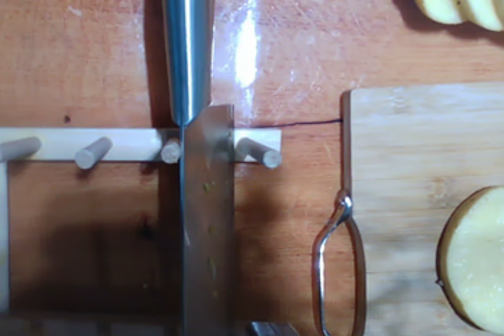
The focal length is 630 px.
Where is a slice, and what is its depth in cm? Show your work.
Position in the image: (493, 260)
Edge pixels: (492, 187), (492, 332)
Size in the image = 332 - 187 = 145 px
Actual size: about 8.7 cm
Distance = focal length * actual size / size in the image = 630 * 8.7 / 145 = 37.8 cm
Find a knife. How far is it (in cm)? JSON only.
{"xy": [206, 232], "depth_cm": 32.8}
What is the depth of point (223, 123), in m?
0.35
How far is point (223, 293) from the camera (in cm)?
36.2
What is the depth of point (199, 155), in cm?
31.3
